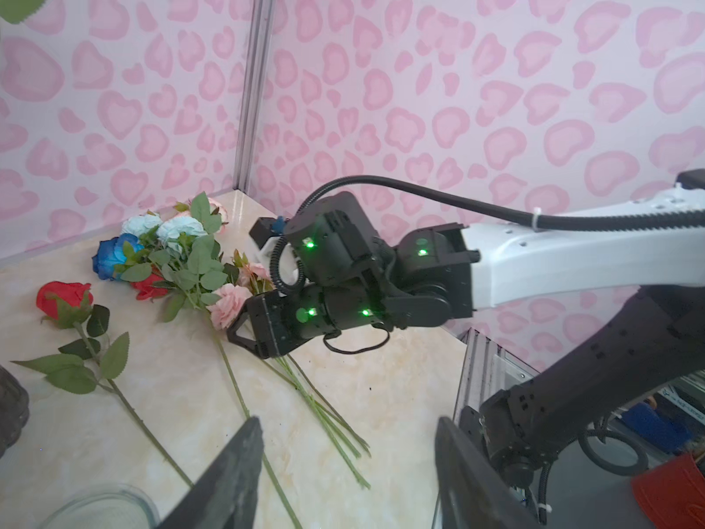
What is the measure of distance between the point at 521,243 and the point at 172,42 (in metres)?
0.649

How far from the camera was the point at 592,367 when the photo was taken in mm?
318

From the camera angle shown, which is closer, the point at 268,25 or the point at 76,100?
the point at 76,100

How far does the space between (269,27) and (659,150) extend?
768mm

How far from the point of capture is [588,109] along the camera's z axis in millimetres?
498

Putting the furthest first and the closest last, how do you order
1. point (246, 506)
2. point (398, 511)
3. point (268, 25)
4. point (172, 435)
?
1. point (268, 25)
2. point (398, 511)
3. point (172, 435)
4. point (246, 506)

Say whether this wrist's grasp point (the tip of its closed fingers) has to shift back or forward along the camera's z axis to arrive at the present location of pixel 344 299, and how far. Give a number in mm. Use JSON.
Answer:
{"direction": "forward", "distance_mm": 196}

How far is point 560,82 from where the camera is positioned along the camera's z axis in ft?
1.635

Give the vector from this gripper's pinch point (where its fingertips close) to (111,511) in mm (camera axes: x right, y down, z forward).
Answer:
(-134, 81, 71)

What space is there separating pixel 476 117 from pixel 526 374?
1.753 feet

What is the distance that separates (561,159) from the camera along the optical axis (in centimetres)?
53.8

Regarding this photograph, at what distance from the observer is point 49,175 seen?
1.515 ft

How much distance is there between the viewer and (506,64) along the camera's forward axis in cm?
51.8

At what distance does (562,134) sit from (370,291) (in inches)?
19.23

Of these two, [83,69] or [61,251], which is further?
[61,251]

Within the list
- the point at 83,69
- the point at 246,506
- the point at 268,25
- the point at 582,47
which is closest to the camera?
the point at 246,506

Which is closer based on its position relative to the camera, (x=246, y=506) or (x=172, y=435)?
(x=246, y=506)

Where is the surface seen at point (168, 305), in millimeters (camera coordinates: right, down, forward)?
(-308, 63, 486)

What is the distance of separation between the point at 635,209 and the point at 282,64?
70.8 centimetres

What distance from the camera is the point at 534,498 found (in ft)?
1.480

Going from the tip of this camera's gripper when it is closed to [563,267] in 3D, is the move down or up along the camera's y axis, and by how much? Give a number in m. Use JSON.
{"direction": "up", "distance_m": 0.048}

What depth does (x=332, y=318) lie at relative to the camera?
300 millimetres

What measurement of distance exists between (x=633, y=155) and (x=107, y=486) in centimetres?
84.1

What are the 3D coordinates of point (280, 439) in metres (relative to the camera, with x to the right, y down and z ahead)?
(-0.100, 0.223, 0.403)

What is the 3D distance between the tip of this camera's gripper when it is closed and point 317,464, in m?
0.366

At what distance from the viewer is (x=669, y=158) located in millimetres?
480

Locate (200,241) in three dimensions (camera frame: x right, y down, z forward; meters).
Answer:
(-0.267, -0.037, 0.513)
